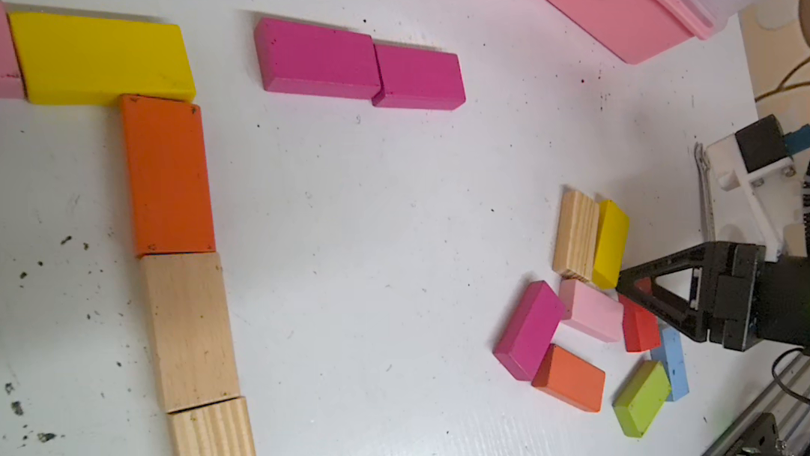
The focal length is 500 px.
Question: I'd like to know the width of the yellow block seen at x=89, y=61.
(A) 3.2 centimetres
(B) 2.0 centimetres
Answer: A

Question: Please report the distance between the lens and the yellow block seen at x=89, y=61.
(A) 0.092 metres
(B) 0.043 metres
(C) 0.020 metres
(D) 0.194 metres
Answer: D

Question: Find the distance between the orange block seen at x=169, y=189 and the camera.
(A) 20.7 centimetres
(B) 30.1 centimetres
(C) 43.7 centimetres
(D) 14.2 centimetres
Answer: A

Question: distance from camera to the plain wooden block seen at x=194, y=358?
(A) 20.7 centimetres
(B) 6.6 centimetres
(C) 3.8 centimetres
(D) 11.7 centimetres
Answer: A

